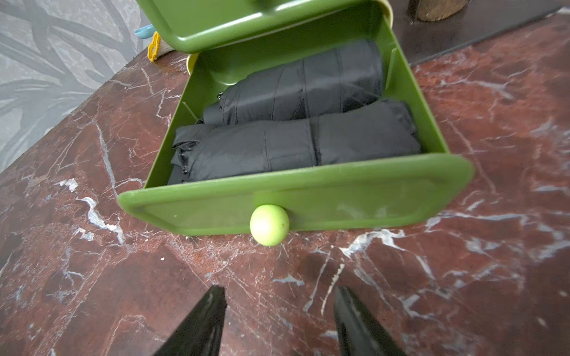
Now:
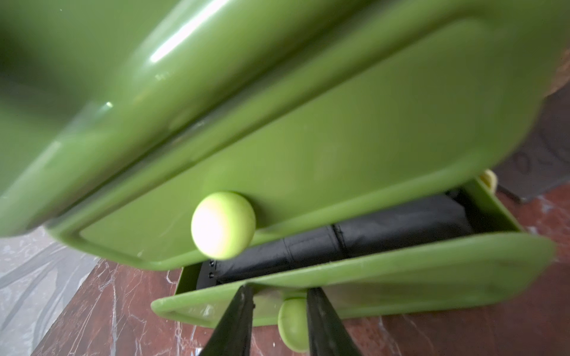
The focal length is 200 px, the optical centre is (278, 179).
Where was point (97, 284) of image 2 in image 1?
[75, 125]
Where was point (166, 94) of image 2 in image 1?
out of view
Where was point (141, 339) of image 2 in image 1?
[135, 147]
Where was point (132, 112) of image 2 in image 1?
out of view
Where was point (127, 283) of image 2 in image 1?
[113, 121]
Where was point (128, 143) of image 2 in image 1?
out of view
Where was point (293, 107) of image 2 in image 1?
out of view
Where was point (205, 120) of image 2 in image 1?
out of view
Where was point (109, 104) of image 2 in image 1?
out of view
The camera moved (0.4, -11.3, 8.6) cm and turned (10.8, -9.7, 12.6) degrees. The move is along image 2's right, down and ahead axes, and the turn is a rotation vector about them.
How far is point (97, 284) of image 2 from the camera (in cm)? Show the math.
In image 1: (75, 125)
Lens distortion: small, but non-square pixels can throw off triangulation
Depth ≈ 35.2 cm
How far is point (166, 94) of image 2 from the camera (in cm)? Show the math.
In image 1: out of view, so can't triangulate
Depth ≈ 4.5 cm
